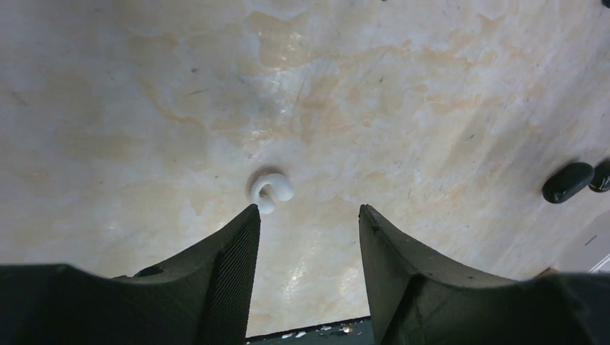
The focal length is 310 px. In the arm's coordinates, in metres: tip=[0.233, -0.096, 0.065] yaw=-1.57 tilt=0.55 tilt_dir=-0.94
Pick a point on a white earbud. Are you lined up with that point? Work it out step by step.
White earbud: at (274, 180)
Spot straight below the gripper: (270, 162)
Offset right in the picture ≈ 0.001 m
Offset up in the picture ≈ -0.012 m
Picture right, in the arm's axes = (cos(yaw), sin(yaw)) = (cos(-1.57), sin(-1.57)) = (0.001, -1.000)
Picture up, in the arm's axes = (-sin(yaw), cos(yaw)) = (1.000, 0.001)
Move = offset right × picture right + offset up × picture up = 0.001 × (0.001, -1.000) + (-0.012) × (1.000, 0.001) = (-0.012, -0.001) m
Goal = tip + move = (0.233, -0.096) + (-0.012, -0.001) = (0.221, -0.097) m
Length of the move = √((-0.012)² + (-0.001)²) = 0.012 m
Lined up (within 0.02 m)? 0.012 < 0.02, so yes
